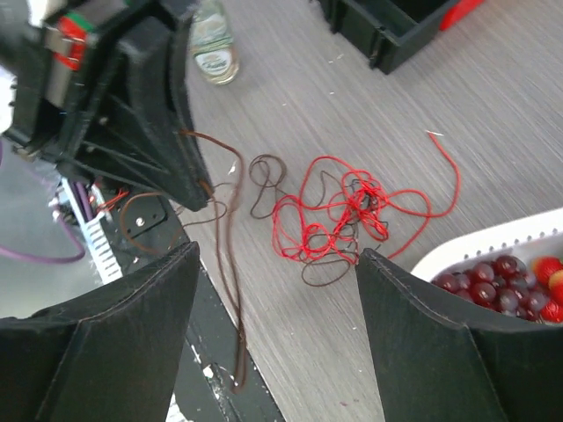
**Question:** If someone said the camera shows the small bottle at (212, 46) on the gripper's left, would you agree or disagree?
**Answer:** Agree

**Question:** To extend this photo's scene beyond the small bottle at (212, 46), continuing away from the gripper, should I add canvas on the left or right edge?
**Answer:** Left

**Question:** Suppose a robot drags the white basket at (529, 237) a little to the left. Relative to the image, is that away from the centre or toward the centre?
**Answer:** Toward the centre

